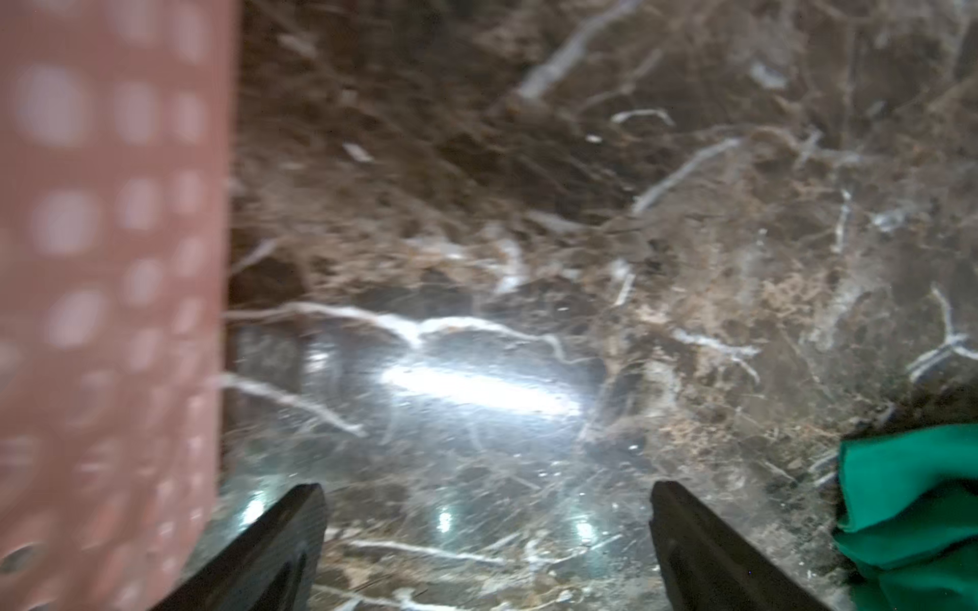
Query: Along the hand's own axes, what displacement gets it to the cloth at [891, 552]?
A: left by 0.25 m, up by 0.13 m and forward by 0.06 m
B: left by 0.25 m, down by 0.13 m and forward by 0.06 m
C: right by 0.25 m, down by 0.13 m and forward by 0.06 m
D: right by 0.25 m, up by 0.13 m and forward by 0.06 m
Result: C
